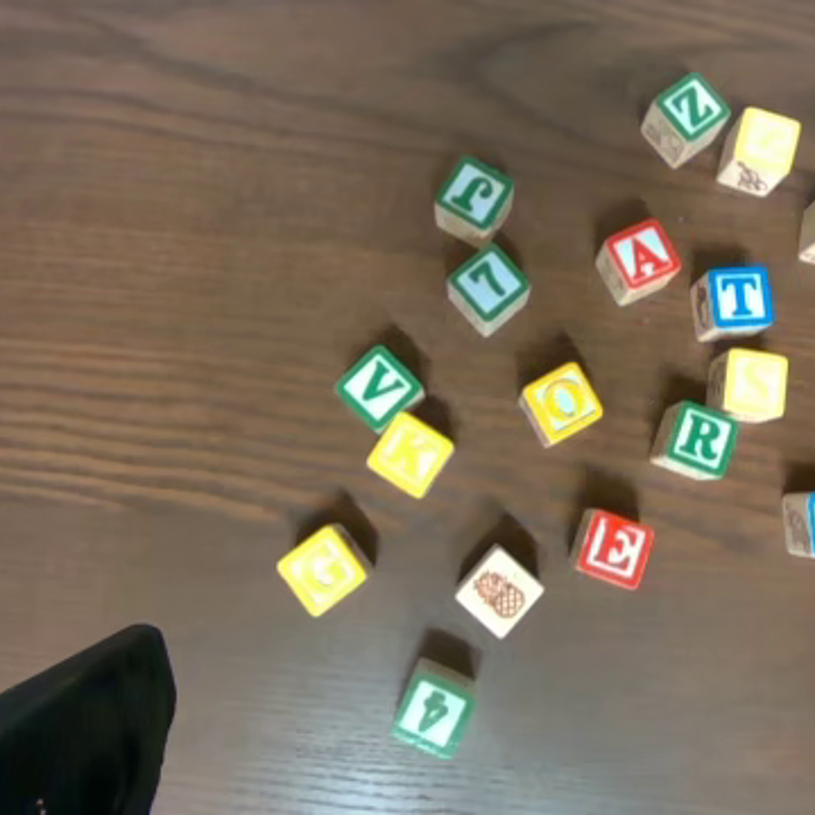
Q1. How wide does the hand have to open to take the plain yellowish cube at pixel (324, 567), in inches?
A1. 1.3 inches.

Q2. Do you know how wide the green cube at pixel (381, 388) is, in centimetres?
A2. 2.9 centimetres.

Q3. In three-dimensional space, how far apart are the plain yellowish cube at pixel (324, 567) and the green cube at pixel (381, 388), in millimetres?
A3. 85 millimetres.

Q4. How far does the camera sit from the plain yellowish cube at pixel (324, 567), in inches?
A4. 13.1 inches.

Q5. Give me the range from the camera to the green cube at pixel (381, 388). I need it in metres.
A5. 0.344 metres.

